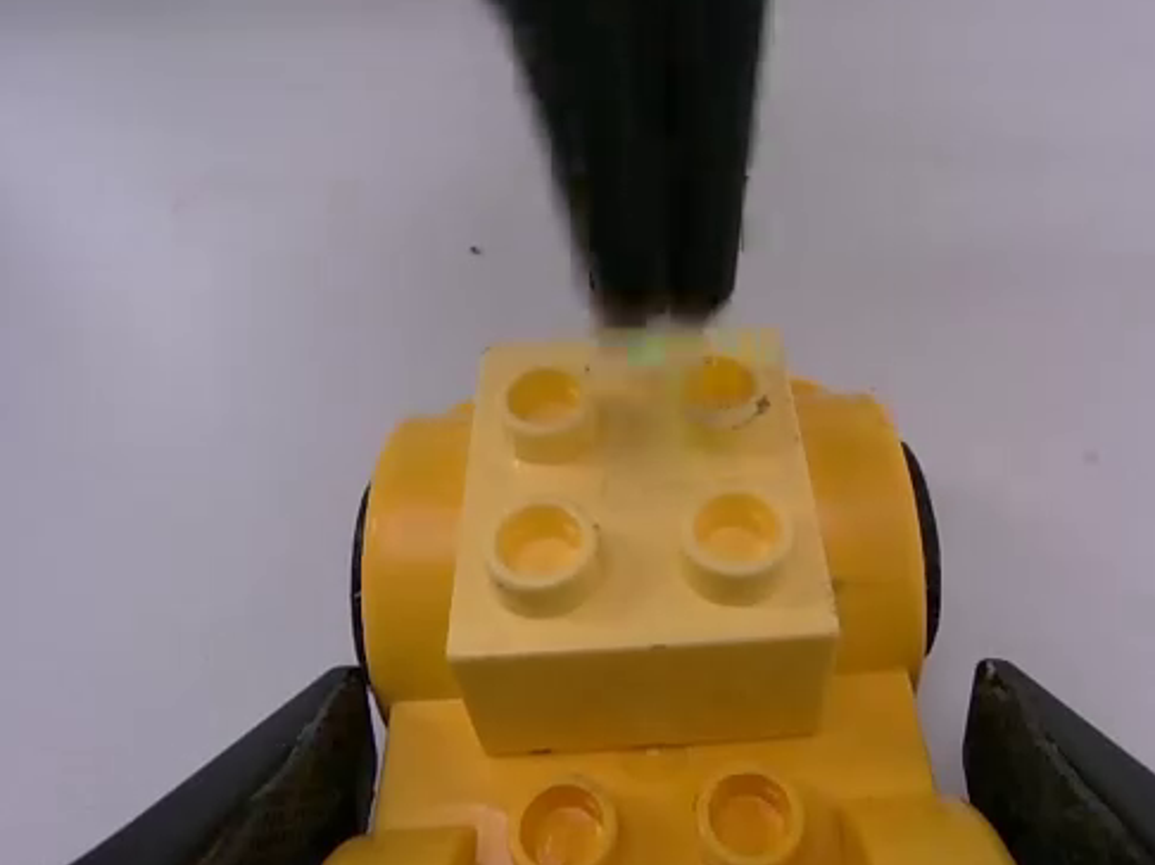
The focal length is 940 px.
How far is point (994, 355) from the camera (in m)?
0.15
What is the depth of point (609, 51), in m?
0.06
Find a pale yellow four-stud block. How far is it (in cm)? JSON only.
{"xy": [645, 695], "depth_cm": 7.8}
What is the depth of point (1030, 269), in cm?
16.6
